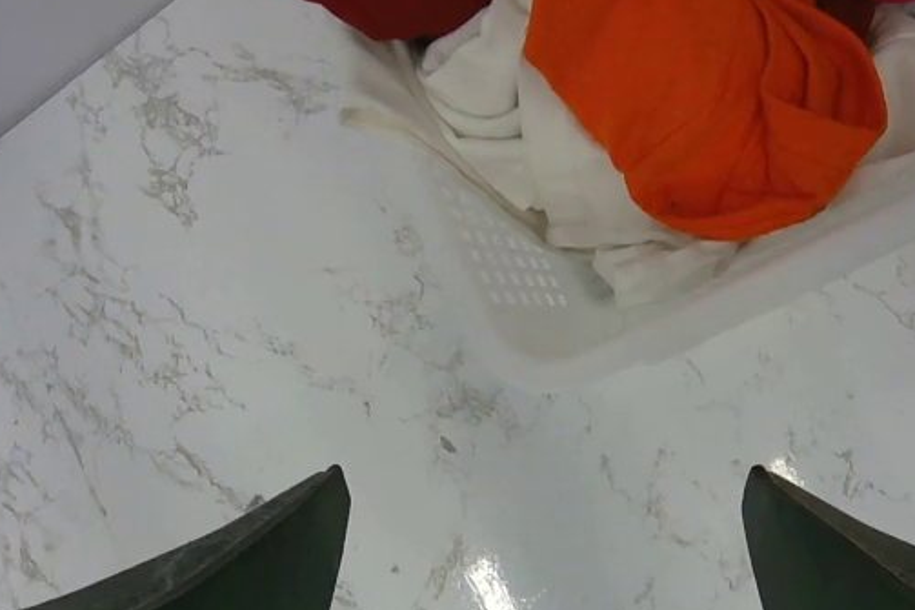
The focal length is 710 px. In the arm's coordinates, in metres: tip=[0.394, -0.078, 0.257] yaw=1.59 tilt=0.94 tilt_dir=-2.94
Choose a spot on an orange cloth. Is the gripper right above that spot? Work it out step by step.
Orange cloth: pixel (734, 104)
Where the gripper would land: (654, 448)
Error right in the picture ≈ 0.045 m
Error up in the picture ≈ 0.141 m
Picture right, in the arm's axes = (cos(yaw), sin(yaw)) = (cos(1.59), sin(1.59)) = (-0.019, 1.000)
Picture up, in the arm's axes = (-sin(yaw), cos(yaw)) = (-1.000, -0.019)
Move = error right * picture right + error up * picture up = 0.045 * (-0.019, 1.000) + 0.141 * (-1.000, -0.019) = (-0.142, 0.042) m
Target = tip + move = (0.394, -0.078) + (-0.142, 0.042) = (0.252, -0.036) m
Length of the move = sqrt((-0.142)^2 + 0.042^2) = 0.148 m
Lined up (within 0.02 m)? 0.148 >= 0.02, so no
